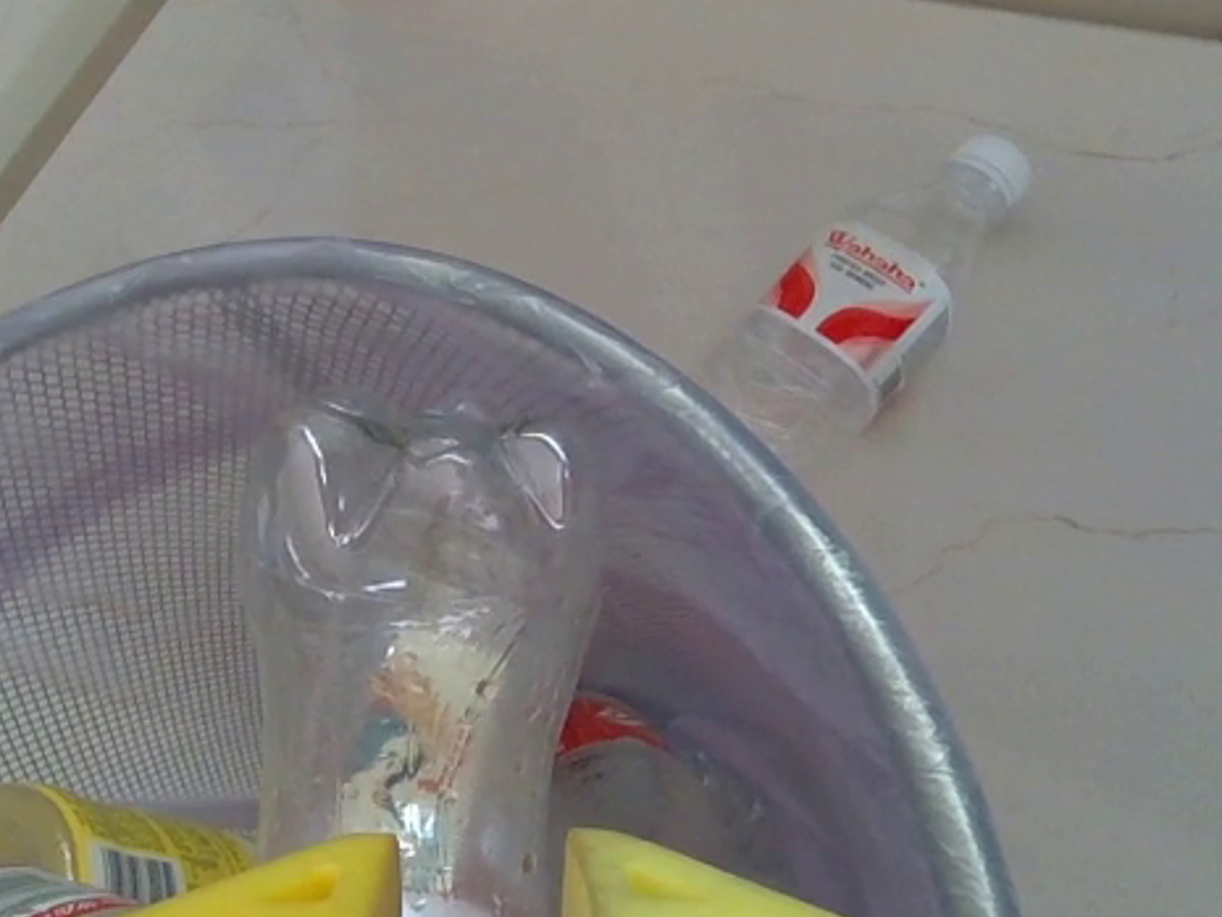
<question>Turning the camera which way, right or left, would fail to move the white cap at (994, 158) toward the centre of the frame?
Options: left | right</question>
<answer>left</answer>
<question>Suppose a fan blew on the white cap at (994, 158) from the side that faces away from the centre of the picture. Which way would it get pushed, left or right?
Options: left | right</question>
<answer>left</answer>
